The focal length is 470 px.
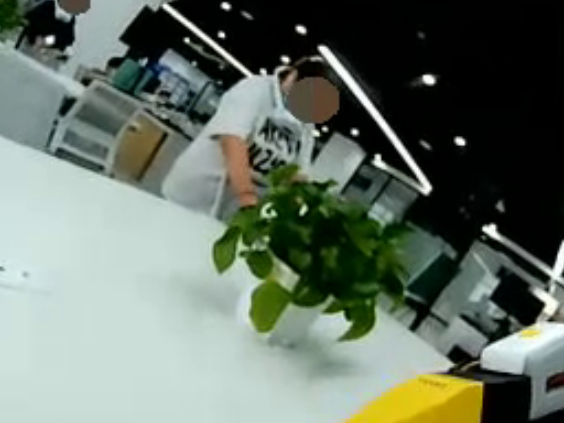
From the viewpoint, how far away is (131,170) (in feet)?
13.92

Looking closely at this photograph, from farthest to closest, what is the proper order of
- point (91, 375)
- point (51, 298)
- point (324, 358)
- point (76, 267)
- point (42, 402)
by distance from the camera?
point (324, 358)
point (76, 267)
point (51, 298)
point (91, 375)
point (42, 402)

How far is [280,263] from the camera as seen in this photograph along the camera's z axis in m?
0.75

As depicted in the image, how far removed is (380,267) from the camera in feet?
2.44

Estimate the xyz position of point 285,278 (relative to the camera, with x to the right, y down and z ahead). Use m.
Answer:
(0.005, 0.107, 0.741)

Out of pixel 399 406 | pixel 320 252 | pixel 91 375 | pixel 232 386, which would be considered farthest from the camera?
pixel 320 252

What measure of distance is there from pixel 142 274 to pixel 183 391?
0.986 feet

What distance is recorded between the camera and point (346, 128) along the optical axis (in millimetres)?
5925

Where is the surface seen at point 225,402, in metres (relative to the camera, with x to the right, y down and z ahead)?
(-0.068, 0.217, 0.504)

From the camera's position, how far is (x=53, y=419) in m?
0.31

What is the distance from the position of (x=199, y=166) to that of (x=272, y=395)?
113.1 centimetres

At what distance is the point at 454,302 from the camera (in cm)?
460.4

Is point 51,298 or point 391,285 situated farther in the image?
point 391,285

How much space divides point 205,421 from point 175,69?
5.75m

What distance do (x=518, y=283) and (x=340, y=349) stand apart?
4325 mm

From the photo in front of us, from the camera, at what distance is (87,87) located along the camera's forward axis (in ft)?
8.83

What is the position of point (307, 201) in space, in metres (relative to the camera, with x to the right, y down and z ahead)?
(0.042, -0.017, 0.777)

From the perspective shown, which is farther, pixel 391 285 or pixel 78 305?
pixel 391 285

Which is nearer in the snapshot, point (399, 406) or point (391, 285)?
point (399, 406)

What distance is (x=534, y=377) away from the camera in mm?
123

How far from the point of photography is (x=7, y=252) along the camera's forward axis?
20.11 inches

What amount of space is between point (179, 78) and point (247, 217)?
5332mm

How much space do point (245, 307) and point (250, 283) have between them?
0.26 meters
